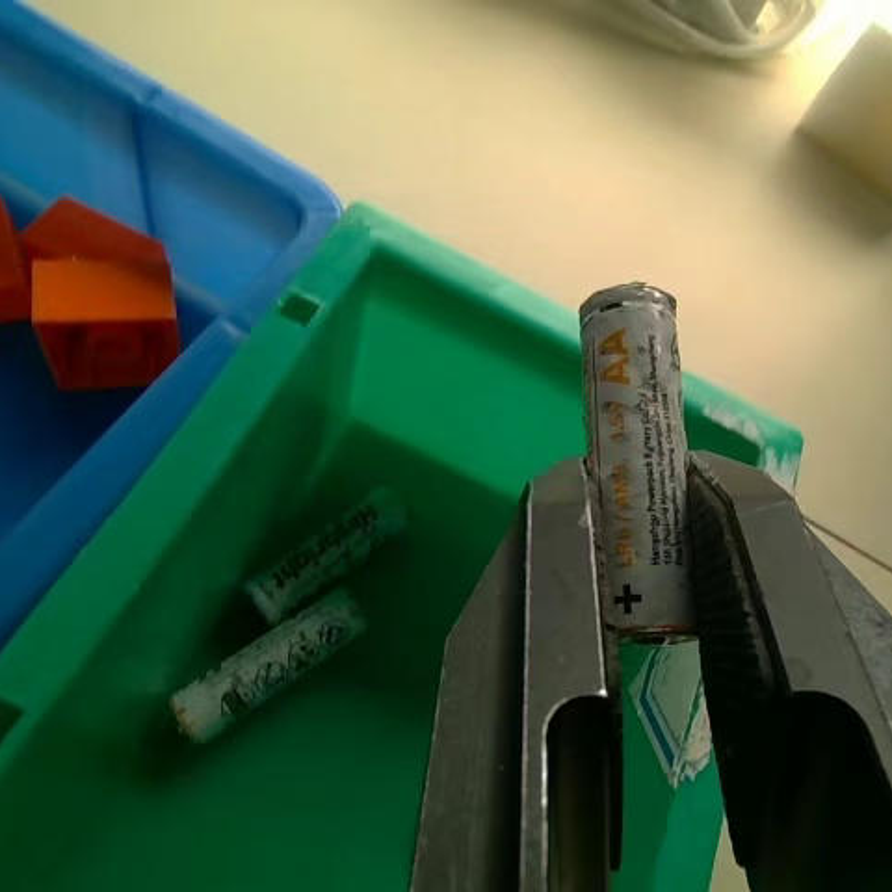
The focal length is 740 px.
Someone directly behind the camera, looking where it looks, wants to face the silvery battery at (301, 642). Should they turn left or right?
Answer:
Left
If the image is split into two equal columns numbered 0 and 1 from the right, which holds the blue bin at (54, 119), column 0 or column 1?
Answer:
Column 1
